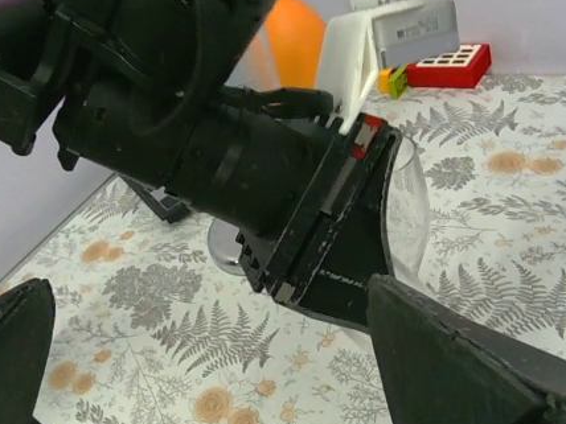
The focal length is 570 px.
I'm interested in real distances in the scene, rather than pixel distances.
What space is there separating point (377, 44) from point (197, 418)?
419 millimetres

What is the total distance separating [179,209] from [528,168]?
43.7cm

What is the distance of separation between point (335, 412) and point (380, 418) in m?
0.04

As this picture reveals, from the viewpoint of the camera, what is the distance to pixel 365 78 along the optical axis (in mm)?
265

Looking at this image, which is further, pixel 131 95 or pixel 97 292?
pixel 97 292

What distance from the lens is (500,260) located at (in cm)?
58.4

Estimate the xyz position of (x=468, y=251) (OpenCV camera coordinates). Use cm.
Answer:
(18.5, 4.0, 60.6)

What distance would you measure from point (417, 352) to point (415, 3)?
0.19 metres

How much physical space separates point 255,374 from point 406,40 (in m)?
0.40

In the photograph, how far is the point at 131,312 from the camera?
697 mm

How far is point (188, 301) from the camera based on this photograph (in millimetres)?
678

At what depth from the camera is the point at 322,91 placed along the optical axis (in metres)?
0.29

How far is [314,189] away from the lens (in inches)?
10.25

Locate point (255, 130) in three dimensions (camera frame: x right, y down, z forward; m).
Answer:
(-0.013, -0.037, 0.262)

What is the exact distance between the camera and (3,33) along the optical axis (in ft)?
0.72

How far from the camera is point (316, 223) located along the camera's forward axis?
274 millimetres

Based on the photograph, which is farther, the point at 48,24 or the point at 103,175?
the point at 103,175

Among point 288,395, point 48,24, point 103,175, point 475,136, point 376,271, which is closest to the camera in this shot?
point 48,24

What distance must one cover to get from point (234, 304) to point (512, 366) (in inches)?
22.59

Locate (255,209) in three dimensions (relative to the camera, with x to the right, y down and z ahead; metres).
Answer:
(-0.014, -0.001, 0.269)

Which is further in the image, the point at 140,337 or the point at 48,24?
the point at 140,337

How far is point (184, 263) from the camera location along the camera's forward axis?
73.6 cm

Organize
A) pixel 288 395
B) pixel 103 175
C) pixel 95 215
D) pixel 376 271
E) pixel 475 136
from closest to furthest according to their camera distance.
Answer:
pixel 376 271
pixel 288 395
pixel 475 136
pixel 95 215
pixel 103 175
